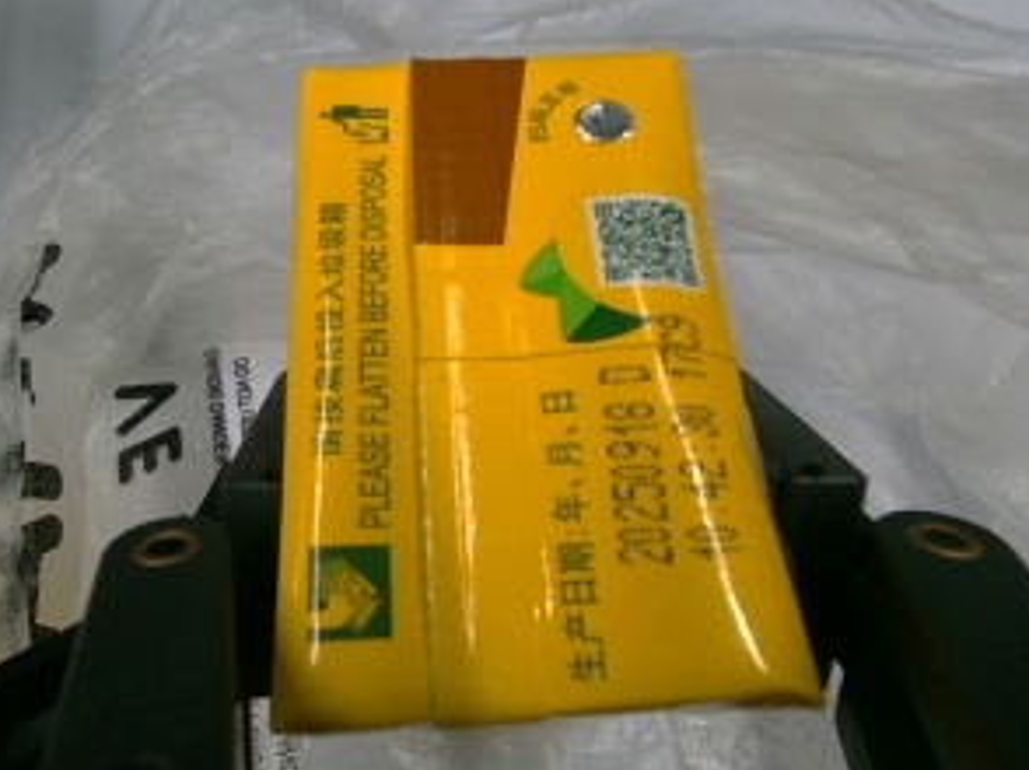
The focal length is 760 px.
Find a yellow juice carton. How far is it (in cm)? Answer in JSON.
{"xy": [537, 565], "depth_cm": 6.4}
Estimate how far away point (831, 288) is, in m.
0.153
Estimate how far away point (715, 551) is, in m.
0.064
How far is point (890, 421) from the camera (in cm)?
16.4
